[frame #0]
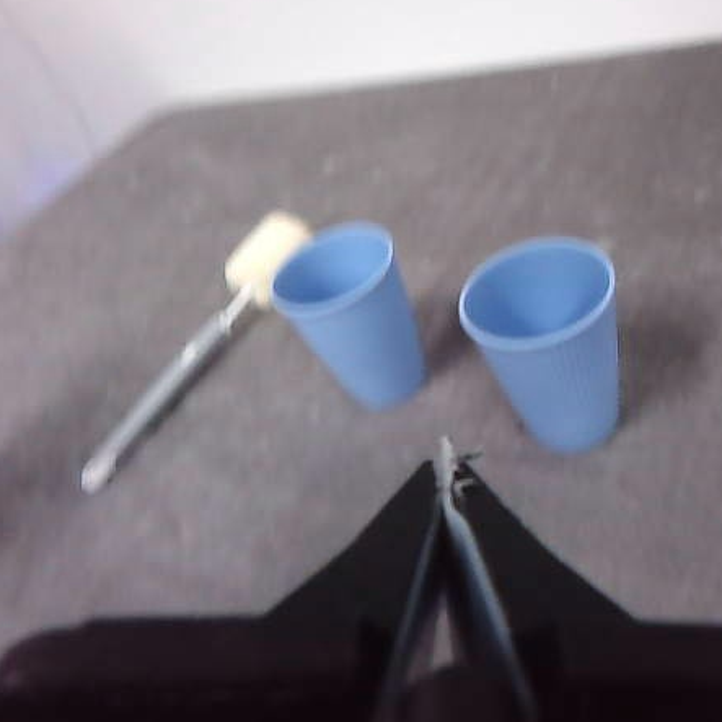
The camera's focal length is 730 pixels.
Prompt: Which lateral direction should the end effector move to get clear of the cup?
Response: Left.

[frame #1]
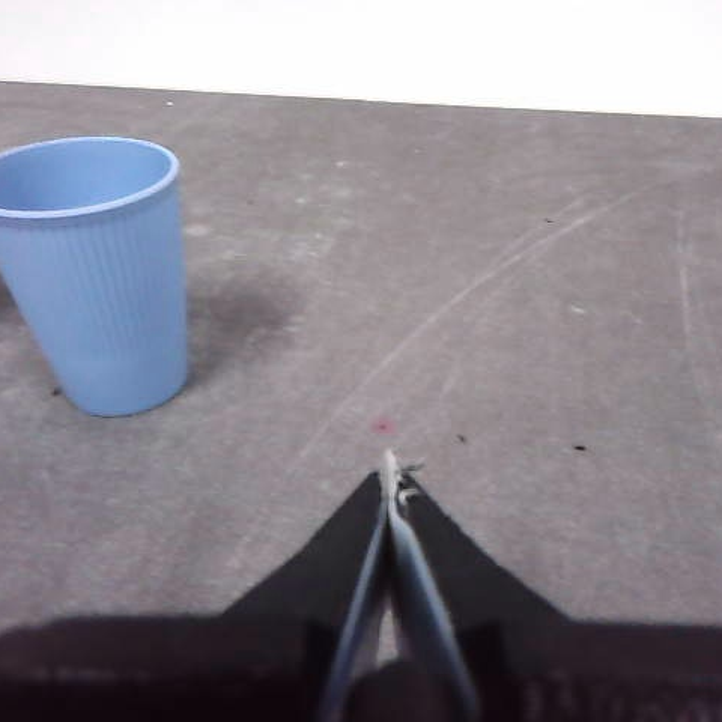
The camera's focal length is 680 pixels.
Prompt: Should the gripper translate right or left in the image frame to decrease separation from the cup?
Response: Left.

